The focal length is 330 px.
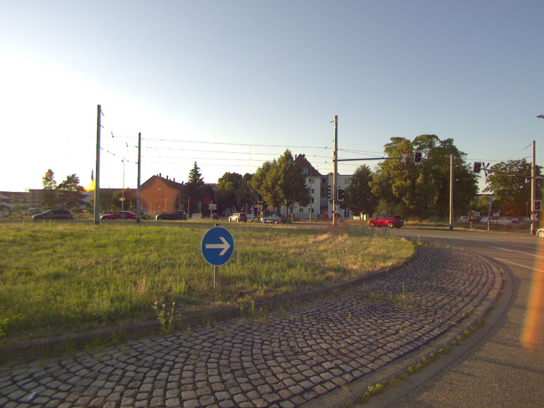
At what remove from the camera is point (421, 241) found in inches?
603

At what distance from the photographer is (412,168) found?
45325mm

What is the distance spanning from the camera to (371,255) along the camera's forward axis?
9.33m

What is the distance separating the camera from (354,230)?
1838 cm

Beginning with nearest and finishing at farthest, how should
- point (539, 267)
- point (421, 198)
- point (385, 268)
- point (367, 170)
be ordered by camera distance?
point (385, 268), point (539, 267), point (421, 198), point (367, 170)

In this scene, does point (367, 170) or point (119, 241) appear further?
point (367, 170)

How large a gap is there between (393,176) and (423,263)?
4023 cm

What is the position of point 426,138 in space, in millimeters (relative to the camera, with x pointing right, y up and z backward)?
(22859, 9280, -51057)

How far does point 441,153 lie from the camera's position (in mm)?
49183

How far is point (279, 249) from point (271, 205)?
170 feet

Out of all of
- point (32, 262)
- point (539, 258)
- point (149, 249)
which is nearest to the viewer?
point (32, 262)

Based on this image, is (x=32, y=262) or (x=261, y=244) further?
(x=261, y=244)

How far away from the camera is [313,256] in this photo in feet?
29.0

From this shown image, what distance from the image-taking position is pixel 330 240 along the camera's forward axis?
13.4 m

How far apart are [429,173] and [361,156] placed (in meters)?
31.7

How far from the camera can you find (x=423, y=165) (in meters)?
46.4

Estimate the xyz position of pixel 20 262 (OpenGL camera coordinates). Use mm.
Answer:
(-4840, -1088, -6195)

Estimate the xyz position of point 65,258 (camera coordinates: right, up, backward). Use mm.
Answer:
(-3993, -1013, -6273)

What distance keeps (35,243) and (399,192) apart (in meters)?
48.1

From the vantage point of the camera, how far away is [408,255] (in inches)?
379

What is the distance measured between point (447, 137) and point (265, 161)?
3335 centimetres

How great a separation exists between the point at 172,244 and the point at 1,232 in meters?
6.77

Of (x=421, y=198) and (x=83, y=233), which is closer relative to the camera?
(x=83, y=233)
